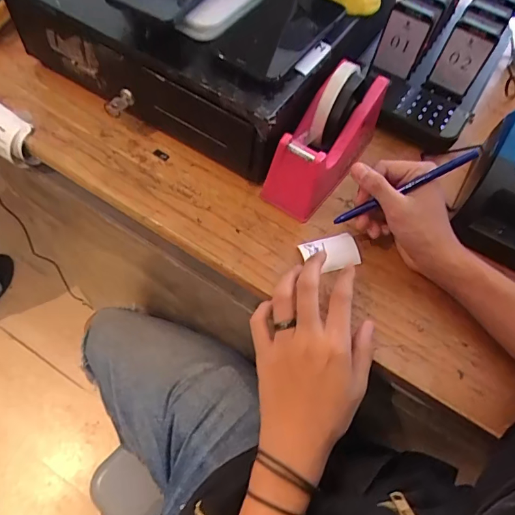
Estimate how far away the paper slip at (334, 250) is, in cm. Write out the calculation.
Edges: (303, 260), (357, 246)
Actual span across the view: about 5.6 cm
Span in pixels = sqrt((357 - 303)^2 + (260 - 246)^2) = 56 px
Focal length: about 420 px
Distance from the camera = focal length * actual span / span in pixels = 420 * 5.6 / 56 = 42.0 cm
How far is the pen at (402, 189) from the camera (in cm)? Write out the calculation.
Edges: (333, 223), (479, 151)
Actual span across the view: about 14.8 cm
Span in pixels = sqrt((479 - 333)^2 + (223 - 151)^2) = 163 px
Distance from the camera = focal length * actual span / span in pixels = 420 * 14.8 / 163 = 38.1 cm
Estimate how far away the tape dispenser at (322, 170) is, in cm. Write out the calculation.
Edges: (381, 75), (281, 211)
Actual span across the view: about 16.9 cm
Span in pixels = sqrt((381 - 281)^2 + (211 - 75)^2) = 169 px
Distance from the camera = focal length * actual span / span in pixels = 420 * 16.9 / 169 = 42.0 cm
